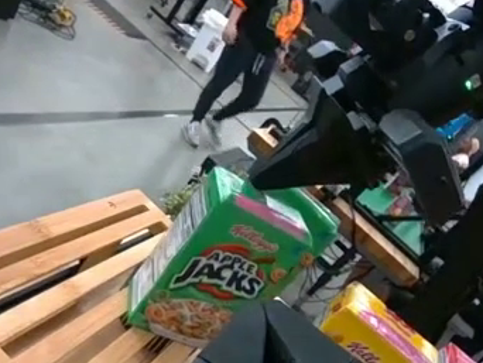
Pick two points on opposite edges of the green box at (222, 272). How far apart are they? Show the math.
Physical size: about 13.0 cm
Edges: (177, 339), (279, 190)
Apparent size = sqrt((279 - 177)^2 + (339 - 190)^2) = 181 px
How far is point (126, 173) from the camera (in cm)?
262.6
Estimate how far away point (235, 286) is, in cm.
31.5
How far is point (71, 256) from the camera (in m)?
0.334
